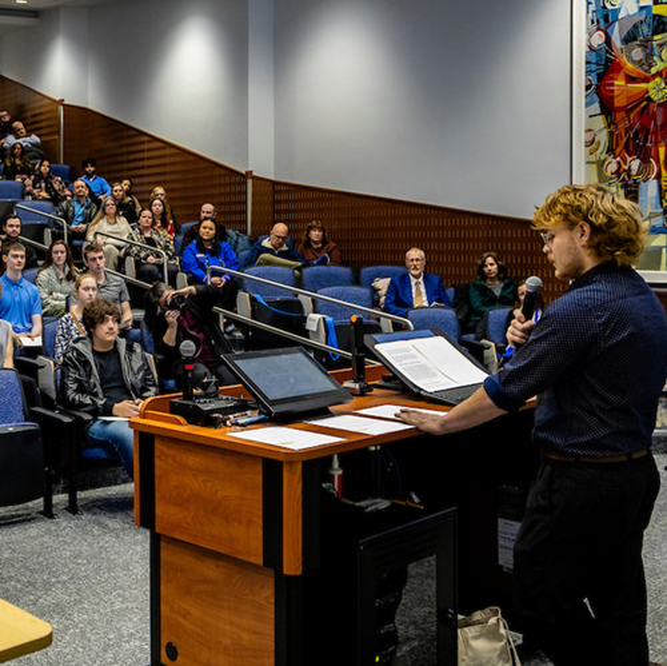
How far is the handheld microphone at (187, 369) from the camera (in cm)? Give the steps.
Opposite edges: (187, 339), (187, 400)
Actual size parallel to the image plane ~ 16.4 cm
Size in pixels = 400 - 339 = 61 px
Focal length ~ 820 px
Depth = focal length * actual size / size in pixels = 820 * 16.4 / 61 = 220.5 cm
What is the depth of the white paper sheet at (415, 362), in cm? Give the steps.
Opposite edges: (374, 346), (457, 386)
Actual size parallel to the image plane ~ 29.0 cm
Size in pixels = sqrt((457 - 374)**2 + (386 - 346)**2) = 92 px
Depth = focal length * actual size / size in pixels = 820 * 29.0 / 92 = 258.5 cm
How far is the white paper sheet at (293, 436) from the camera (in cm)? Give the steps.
Opposite edges: (227, 433), (343, 440)
Actual size parallel to the image plane ~ 27.9 cm
Size in pixels = sqrt((343 - 227)**2 + (440 - 433)**2) = 116 px
Depth = focal length * actual size / size in pixels = 820 * 27.9 / 116 = 197.2 cm
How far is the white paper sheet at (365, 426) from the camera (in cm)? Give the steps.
Opposite edges: (307, 422), (411, 427)
Actual size parallel to the image plane ~ 27.2 cm
Size in pixels = sqrt((411 - 307)**2 + (427 - 422)**2) = 104 px
Depth = focal length * actual size / size in pixels = 820 * 27.2 / 104 = 214.5 cm
